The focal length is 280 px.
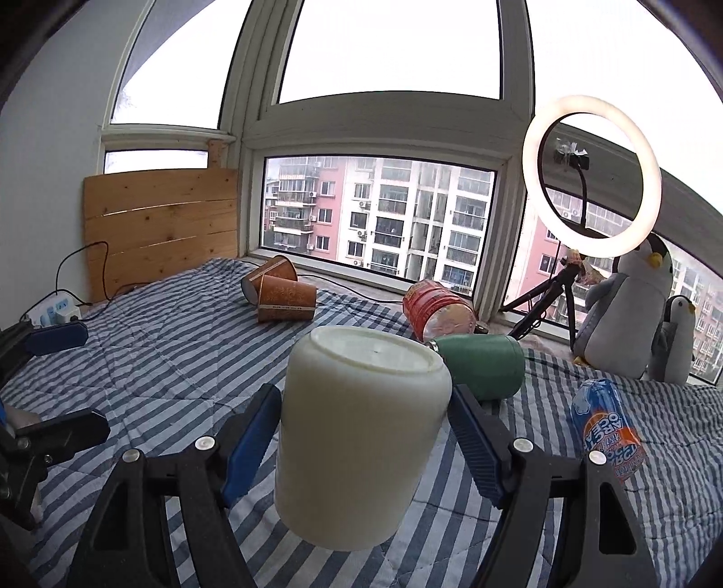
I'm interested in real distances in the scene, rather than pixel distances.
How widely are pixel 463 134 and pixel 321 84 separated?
39.9 cm

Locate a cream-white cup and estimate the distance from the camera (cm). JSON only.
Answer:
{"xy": [361, 434], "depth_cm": 9.0}

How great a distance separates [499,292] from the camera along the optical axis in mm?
533

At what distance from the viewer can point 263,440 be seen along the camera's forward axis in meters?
0.093

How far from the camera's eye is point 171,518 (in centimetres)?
12.1

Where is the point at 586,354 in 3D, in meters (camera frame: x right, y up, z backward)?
(0.422, -0.076, -0.399)

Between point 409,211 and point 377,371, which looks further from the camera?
point 409,211

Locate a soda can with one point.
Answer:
[607,429]

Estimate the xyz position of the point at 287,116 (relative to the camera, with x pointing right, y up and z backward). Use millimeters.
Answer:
(-199, 515, -578)

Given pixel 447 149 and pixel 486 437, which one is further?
pixel 447 149

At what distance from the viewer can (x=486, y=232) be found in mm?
536

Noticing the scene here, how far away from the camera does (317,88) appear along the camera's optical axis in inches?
21.38

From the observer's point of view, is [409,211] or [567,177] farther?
[409,211]

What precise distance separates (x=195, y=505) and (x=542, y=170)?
1.856 feet

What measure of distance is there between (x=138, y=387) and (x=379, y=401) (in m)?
0.293

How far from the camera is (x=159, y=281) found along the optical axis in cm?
50.0

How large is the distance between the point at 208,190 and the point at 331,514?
775 millimetres

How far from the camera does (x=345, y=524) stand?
0.097 meters

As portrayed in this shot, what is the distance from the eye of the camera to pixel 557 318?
50.6 centimetres

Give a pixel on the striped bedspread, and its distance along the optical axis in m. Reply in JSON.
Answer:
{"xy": [180, 362], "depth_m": 0.287}
